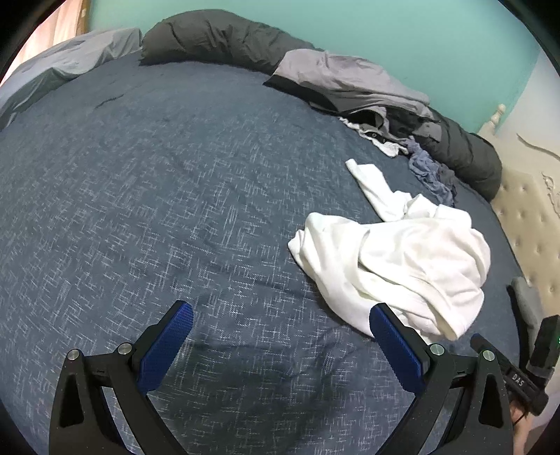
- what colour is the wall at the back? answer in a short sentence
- the back wall is a pale teal green.
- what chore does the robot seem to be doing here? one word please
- laundry
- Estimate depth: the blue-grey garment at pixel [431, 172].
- about 20.3 inches
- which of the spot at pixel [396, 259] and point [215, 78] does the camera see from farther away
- point [215, 78]
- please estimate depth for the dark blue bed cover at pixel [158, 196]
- about 8.4 inches
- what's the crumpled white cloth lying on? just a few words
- on the bed
